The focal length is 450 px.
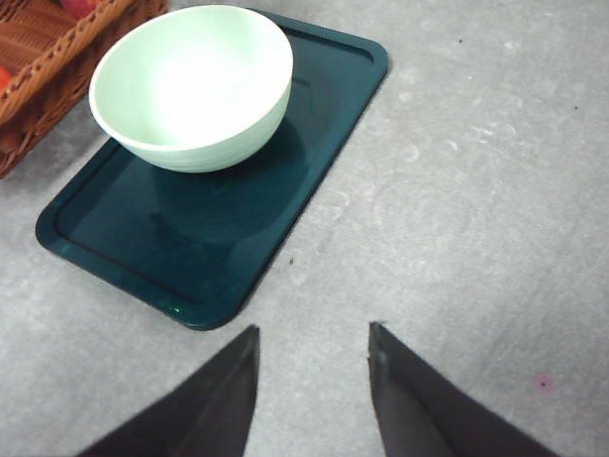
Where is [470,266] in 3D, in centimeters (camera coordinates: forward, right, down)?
(27.6, 10.3, 2.3)

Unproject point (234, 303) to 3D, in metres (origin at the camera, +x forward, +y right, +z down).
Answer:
(0.270, -0.042, 0.045)

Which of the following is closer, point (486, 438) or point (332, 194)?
point (486, 438)

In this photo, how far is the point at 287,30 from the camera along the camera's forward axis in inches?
15.56

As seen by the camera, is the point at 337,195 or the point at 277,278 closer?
the point at 277,278

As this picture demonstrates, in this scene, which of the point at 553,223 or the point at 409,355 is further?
the point at 553,223

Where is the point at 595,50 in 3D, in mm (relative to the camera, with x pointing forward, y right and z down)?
(356, 233, -143)

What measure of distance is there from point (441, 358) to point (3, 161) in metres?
0.335

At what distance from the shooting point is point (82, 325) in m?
0.282

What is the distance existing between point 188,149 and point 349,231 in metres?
0.114

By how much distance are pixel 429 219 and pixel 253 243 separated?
11.7cm

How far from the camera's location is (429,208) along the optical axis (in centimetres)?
29.9

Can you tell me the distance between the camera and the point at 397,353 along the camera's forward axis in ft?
0.342

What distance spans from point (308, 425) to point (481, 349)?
0.105 metres

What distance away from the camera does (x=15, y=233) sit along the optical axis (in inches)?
12.65

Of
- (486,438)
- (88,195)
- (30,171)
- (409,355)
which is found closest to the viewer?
(486,438)

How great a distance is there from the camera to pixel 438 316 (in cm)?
26.3

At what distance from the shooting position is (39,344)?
0.278 meters

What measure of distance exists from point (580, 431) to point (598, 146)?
0.193 meters

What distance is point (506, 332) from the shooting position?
0.835 ft

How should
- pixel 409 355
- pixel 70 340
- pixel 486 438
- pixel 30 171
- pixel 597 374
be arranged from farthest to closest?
pixel 30 171, pixel 70 340, pixel 597 374, pixel 409 355, pixel 486 438

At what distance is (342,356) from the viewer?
25.7 cm

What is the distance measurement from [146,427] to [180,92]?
12.16 inches
